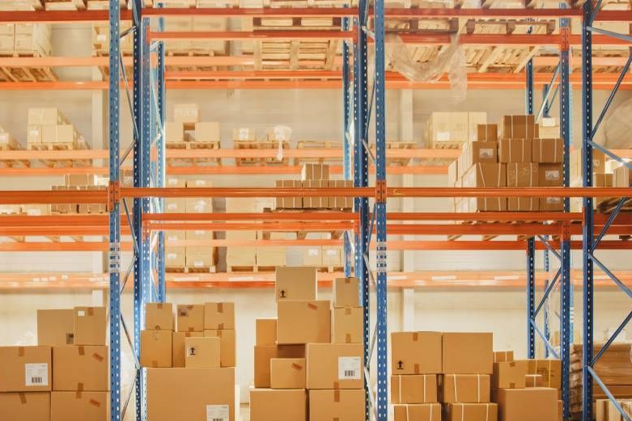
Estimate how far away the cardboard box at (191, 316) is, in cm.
843.0
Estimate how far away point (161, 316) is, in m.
8.30
